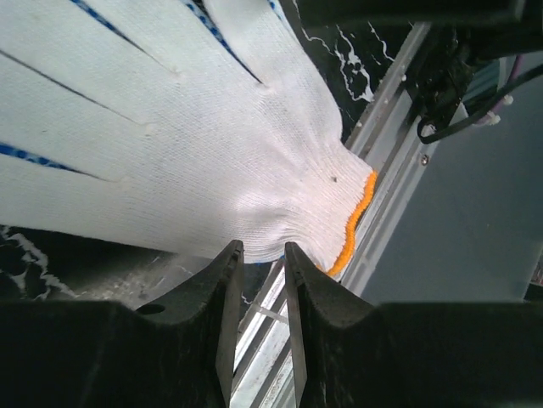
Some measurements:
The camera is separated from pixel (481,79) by 33.5 cm.
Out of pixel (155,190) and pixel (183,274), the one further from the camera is pixel (183,274).
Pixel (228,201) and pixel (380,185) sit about 14.8 cm from each other.
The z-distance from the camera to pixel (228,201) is 17.0 cm.
